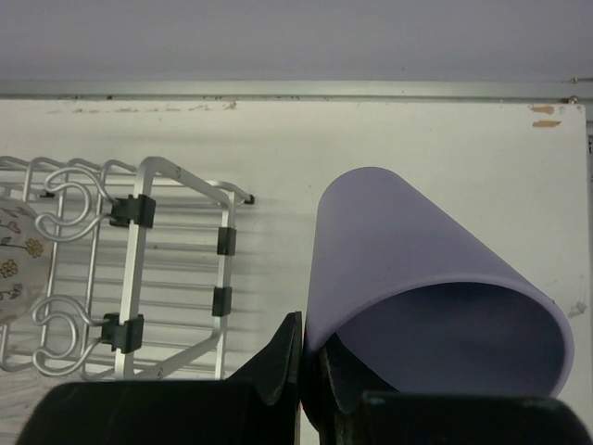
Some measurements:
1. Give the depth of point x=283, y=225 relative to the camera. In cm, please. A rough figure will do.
approximately 46 cm
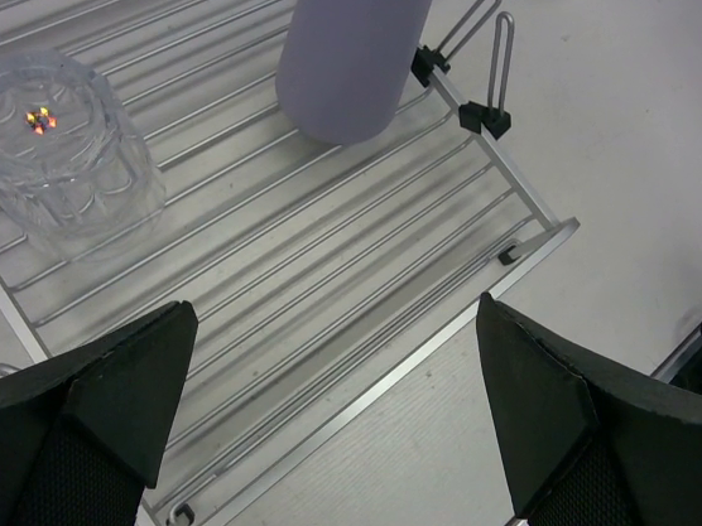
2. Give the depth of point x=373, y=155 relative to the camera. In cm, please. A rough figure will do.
approximately 39 cm
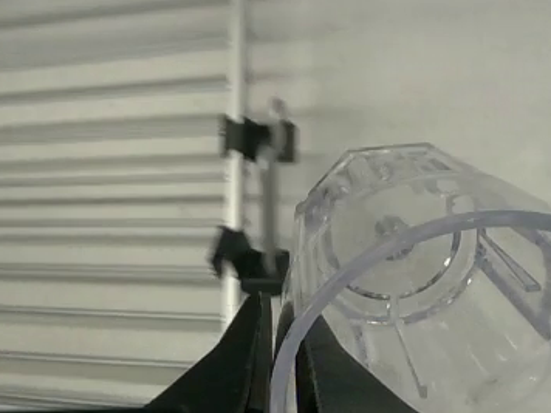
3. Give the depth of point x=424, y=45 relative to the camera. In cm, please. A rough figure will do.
approximately 32 cm
